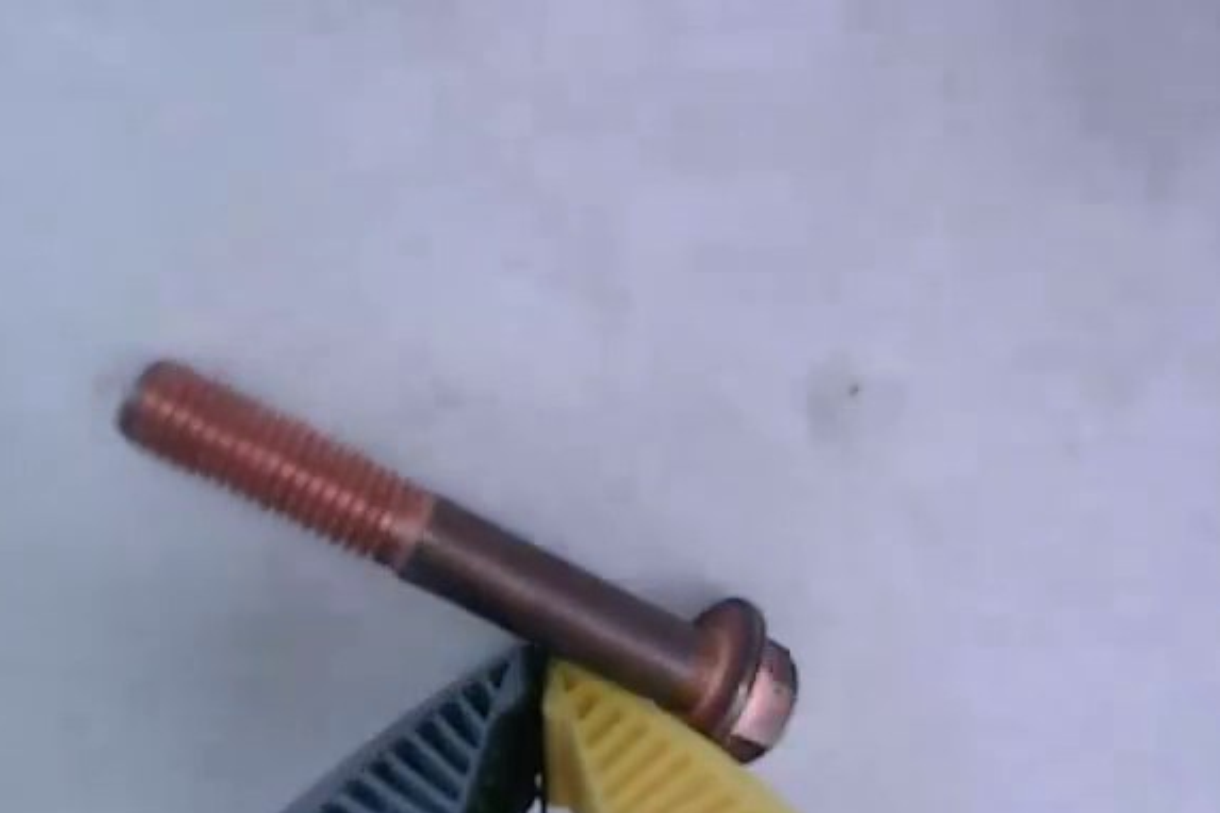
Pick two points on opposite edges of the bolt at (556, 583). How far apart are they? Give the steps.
Actual size ≈ 8.7 cm
Edge pixels: (145, 368), (790, 706)
Size in pixels = √((790 - 145)² + (706 - 368)²) = 728 px
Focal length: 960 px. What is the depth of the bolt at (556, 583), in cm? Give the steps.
Depth = focal length · actual size / size in pixels = 960 · 8.7 / 728 = 11.5 cm
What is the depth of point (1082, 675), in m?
0.156
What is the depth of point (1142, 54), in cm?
10.4
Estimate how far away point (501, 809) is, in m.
0.105
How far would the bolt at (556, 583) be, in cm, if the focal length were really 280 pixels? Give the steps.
Depth = focal length · actual size / size in pixels = 280 · 8.7 / 728 = 3.3 cm
